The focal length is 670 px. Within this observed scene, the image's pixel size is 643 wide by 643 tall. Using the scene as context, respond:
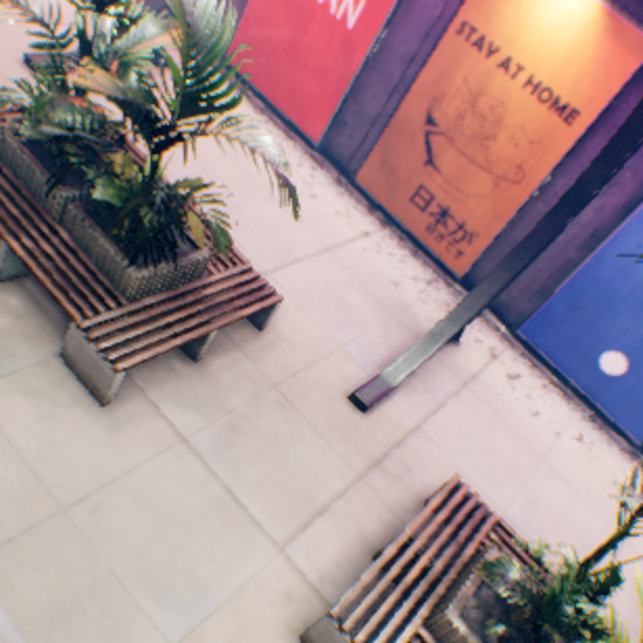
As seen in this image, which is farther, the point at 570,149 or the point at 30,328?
the point at 570,149

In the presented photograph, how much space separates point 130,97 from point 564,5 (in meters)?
6.43

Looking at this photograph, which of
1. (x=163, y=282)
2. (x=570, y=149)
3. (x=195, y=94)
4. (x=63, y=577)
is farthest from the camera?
(x=570, y=149)

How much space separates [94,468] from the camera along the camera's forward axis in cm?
614

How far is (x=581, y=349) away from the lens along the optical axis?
10810 mm

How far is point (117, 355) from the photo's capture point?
6.40m

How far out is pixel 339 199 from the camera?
12.1 meters

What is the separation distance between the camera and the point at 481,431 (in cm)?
944

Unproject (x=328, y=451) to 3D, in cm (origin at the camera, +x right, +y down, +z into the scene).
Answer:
(7, 155, 775)

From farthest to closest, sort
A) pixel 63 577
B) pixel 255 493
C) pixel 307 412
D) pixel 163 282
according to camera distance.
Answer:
pixel 307 412, pixel 163 282, pixel 255 493, pixel 63 577

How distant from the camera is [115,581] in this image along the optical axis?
550cm

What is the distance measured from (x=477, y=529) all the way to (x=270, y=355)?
3.21 metres

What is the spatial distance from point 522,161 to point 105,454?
7.60 m

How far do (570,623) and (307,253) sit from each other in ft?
21.3

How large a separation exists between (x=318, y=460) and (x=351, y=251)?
14.7 feet

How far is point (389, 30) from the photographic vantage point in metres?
11.3

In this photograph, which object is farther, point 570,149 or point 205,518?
point 570,149

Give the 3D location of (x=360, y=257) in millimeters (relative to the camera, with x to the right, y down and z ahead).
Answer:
(607, -1009, 11087)

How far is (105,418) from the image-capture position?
259 inches

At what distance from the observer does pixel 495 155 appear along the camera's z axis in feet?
35.1

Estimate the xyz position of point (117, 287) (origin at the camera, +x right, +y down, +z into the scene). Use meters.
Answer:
(-2.19, -0.35, 7.09)

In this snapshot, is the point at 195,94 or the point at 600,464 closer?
the point at 195,94

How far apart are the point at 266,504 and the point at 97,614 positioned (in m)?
2.07
